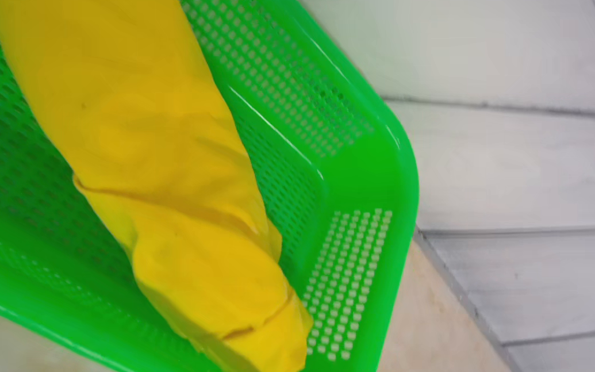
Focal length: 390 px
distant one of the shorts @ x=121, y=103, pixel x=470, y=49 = pixel x=470, y=49
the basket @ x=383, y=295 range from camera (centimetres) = 31.5
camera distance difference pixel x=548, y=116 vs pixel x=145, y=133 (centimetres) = 9.5
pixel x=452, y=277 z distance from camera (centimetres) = 52.8
